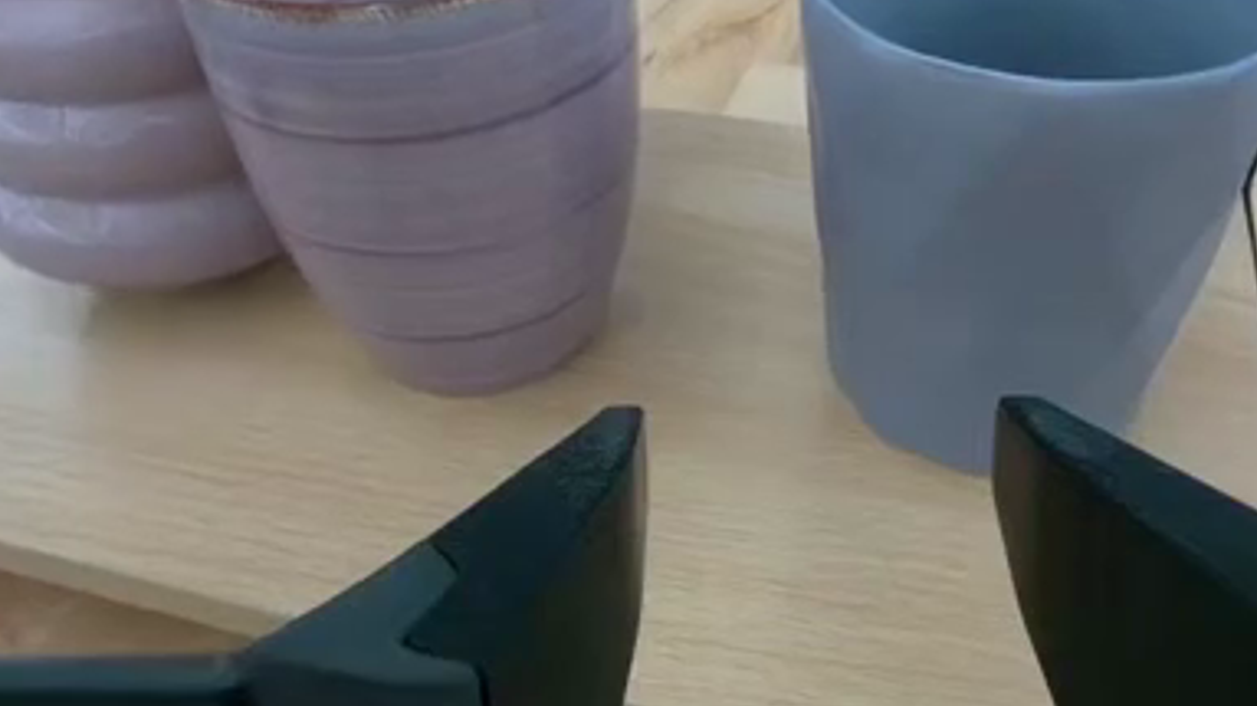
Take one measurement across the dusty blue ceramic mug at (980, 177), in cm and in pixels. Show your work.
Real size ≈ 7.4 cm
Edge pixels: (815, 177), (1242, 177)
Apparent size = 1242 - 815 = 427 px
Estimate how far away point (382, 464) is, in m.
0.240
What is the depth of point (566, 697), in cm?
7.4
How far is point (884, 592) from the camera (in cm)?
21.1
